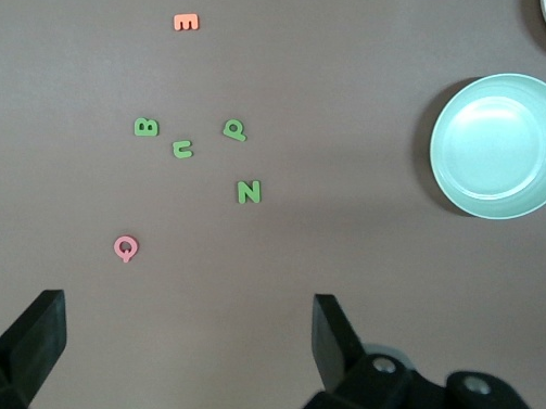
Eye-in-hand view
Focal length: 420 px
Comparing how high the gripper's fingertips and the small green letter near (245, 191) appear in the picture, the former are lower.
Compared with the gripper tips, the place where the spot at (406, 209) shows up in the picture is higher.
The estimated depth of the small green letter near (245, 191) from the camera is 59.7 centimeters.
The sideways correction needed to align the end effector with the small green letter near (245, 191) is 5.1 centimeters right.
